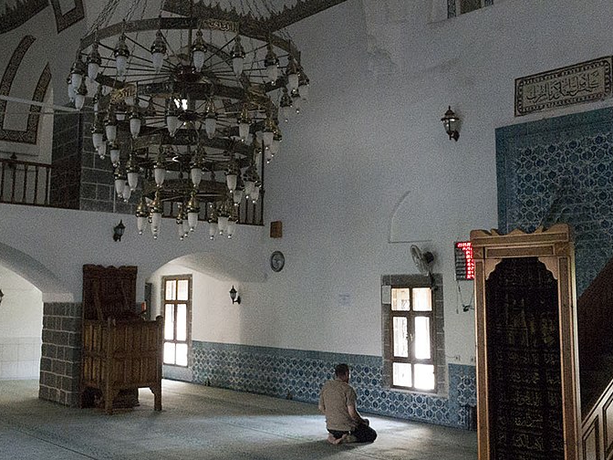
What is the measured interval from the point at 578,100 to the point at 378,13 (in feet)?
8.01

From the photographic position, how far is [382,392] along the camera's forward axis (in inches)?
333

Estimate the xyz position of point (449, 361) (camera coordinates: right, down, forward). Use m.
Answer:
(1.39, 1.29, 7.89)

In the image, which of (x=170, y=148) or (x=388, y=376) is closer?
(x=170, y=148)

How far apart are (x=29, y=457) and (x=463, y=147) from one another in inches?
194

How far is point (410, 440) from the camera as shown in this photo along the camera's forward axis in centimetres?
700

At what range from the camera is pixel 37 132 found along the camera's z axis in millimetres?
11318

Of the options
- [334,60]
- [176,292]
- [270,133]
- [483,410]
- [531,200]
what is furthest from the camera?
[176,292]

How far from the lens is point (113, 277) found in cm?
848

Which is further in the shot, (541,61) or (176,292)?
(176,292)

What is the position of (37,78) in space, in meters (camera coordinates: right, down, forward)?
(-3.81, -2.14, 10.65)

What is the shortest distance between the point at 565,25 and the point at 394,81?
200cm

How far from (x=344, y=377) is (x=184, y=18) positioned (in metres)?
3.22

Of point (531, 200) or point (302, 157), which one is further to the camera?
point (302, 157)

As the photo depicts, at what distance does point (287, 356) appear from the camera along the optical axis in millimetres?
9627

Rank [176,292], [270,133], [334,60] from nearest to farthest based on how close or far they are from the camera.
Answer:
[270,133]
[334,60]
[176,292]

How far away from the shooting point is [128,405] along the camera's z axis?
8.22 m

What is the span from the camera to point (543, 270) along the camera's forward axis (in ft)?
14.8

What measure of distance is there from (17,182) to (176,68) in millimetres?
6586

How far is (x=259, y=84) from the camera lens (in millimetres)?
5795

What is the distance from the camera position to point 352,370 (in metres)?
8.85

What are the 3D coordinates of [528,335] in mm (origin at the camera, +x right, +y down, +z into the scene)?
(1223, 583, 4507)

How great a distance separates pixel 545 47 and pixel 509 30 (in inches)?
17.3
